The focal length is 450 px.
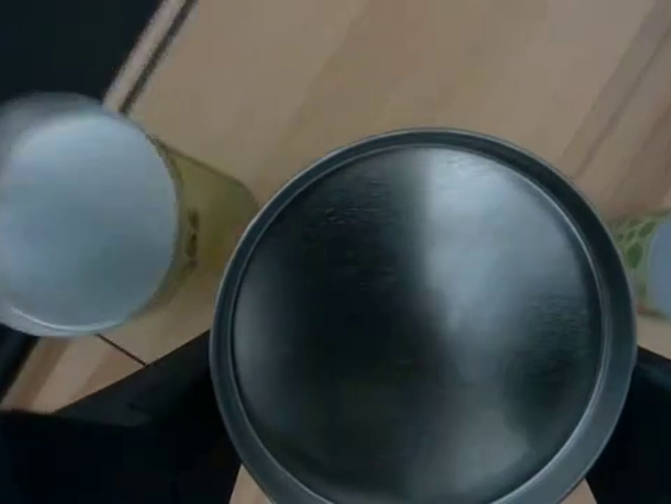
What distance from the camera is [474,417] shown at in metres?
0.07

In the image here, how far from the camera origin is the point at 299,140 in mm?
221

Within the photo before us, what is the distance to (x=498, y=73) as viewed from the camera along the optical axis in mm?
213

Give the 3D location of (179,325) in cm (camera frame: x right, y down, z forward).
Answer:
(-7.5, 3.6, 22.6)

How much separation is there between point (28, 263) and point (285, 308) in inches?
3.69

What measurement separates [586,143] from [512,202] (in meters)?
0.23

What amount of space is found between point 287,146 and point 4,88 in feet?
0.60

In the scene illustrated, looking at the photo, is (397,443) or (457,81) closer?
(397,443)

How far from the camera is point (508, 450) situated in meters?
0.07

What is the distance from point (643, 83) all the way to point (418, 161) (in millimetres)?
258

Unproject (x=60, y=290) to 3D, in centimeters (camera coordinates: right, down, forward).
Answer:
(-7.3, 1.0, 12.6)

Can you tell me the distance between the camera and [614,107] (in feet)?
0.82

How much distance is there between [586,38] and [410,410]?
0.22 meters

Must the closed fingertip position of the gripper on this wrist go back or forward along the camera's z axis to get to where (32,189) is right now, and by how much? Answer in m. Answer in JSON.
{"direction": "forward", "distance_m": 0.018}

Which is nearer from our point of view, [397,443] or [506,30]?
[397,443]

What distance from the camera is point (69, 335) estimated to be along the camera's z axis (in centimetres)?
12.6

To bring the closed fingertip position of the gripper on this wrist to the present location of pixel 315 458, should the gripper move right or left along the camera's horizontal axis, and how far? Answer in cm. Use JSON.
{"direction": "left", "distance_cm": 2.2}

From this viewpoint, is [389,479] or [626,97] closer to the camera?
[389,479]

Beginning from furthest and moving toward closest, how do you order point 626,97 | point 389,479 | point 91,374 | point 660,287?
point 91,374
point 626,97
point 660,287
point 389,479

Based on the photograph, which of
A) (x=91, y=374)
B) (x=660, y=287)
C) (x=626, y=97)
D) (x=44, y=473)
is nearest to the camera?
(x=44, y=473)

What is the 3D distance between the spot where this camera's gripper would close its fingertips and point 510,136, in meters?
0.14

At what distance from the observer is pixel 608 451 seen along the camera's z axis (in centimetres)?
7.7

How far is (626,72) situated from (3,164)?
0.30 meters

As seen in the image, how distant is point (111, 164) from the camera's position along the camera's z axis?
4.93 inches

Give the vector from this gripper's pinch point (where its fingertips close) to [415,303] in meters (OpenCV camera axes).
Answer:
(-0.007, -0.013, -0.041)

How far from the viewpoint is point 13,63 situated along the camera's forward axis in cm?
27.6

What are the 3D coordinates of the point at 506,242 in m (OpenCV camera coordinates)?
(0.026, -0.001, 0.067)
